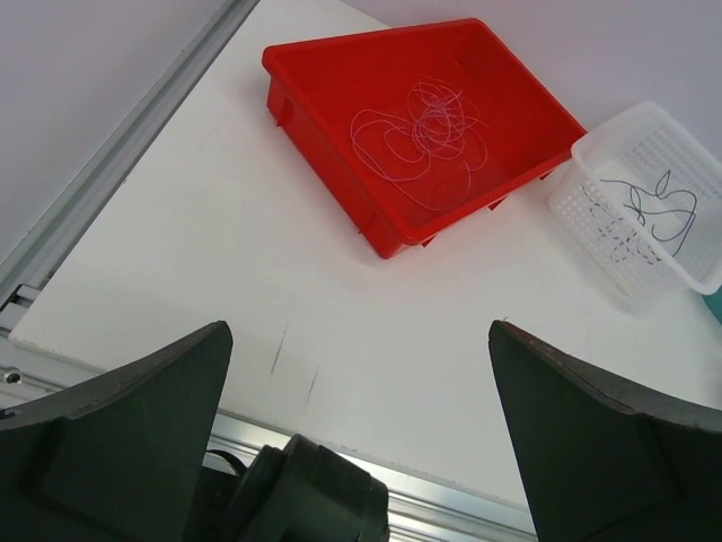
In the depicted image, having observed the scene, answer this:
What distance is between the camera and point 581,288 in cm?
61.8

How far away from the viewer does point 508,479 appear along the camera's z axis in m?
0.446

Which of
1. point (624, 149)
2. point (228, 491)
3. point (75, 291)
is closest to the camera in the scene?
point (228, 491)

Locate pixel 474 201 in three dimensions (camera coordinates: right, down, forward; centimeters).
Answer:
(14.9, -9.7, 51.1)

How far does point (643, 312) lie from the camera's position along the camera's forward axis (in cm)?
64.0

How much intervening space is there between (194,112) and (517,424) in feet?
1.808

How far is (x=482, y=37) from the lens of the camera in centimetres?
72.8

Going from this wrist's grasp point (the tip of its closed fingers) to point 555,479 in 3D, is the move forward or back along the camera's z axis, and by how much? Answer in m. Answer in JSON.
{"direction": "back", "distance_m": 0.052}

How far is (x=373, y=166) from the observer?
0.586 m

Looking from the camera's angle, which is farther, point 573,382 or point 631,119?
point 631,119

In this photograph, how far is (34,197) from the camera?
0.457 meters

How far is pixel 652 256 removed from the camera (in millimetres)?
556

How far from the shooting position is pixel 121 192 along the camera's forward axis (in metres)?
0.466

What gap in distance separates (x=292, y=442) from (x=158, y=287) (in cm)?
23.7

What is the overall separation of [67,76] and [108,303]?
0.237 metres

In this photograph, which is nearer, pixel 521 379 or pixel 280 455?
pixel 521 379

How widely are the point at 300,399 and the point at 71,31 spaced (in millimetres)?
417

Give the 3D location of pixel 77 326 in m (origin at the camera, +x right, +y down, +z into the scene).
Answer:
(-0.242, 0.038, 0.393)

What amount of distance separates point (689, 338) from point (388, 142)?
54.9cm

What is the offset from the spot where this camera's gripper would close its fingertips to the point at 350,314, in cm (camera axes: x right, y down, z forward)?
(0.3, 1.6, 32.9)

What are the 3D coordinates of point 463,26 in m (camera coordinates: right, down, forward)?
(0.192, -0.426, 0.706)

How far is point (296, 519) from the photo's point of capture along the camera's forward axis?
0.785 feet

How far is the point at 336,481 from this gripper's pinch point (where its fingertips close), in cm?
14.5

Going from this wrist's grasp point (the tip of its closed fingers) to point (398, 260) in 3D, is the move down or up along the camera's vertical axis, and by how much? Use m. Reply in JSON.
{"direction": "up", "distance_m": 0.046}

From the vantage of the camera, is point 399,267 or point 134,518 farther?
point 399,267

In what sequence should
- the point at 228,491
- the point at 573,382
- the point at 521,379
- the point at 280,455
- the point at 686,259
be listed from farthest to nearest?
1. the point at 686,259
2. the point at 228,491
3. the point at 280,455
4. the point at 521,379
5. the point at 573,382

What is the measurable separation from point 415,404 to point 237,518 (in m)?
0.223
